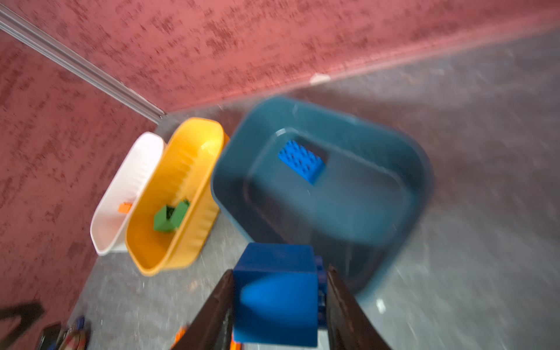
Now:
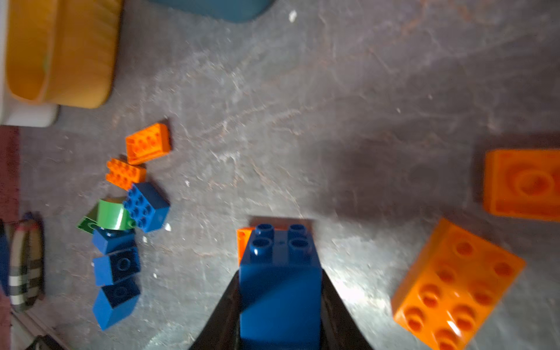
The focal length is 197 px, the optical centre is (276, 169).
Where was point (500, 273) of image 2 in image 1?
out of view
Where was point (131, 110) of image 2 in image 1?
[210, 286]
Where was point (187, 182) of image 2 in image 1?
out of view
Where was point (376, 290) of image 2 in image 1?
out of view
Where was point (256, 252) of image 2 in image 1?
moved
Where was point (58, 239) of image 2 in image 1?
out of view
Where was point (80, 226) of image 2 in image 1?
out of view
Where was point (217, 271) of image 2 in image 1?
out of view
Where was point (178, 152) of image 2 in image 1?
out of view
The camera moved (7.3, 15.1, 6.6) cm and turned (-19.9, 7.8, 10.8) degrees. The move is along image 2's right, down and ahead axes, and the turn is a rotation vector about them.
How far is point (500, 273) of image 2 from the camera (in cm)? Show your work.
Same point in image 1: out of view, so can't triangulate
Estimated depth ~ 9.8 cm
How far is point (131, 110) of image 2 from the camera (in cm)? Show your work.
Same point in image 1: (210, 286)
Lens distortion: small, but non-square pixels can throw off triangulation
Estimated depth ~ 26.1 cm
